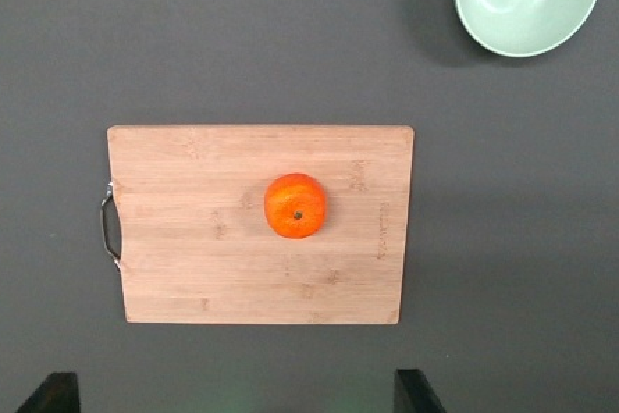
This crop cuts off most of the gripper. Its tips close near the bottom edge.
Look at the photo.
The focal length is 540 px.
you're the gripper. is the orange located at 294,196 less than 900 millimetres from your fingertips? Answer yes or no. Yes.
